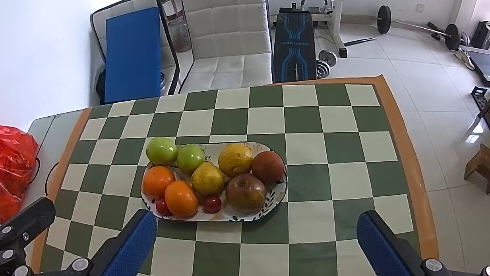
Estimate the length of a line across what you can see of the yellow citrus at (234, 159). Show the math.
True span ~ 6.1 cm
Edge pixels: (217, 163), (253, 156)
Span in the image = sqrt((253 - 217)**2 + (163 - 156)**2) = 37 px
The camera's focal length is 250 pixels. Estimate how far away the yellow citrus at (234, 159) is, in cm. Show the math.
Depth = focal length * true span / span in the image = 250 * 6.1 / 37 = 41.2 cm
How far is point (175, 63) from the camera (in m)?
1.171
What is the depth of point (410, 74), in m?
1.607
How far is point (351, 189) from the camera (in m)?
0.412
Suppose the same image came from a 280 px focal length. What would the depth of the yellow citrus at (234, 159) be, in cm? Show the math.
Depth = focal length * true span / span in the image = 280 * 6.1 / 37 = 46.2 cm
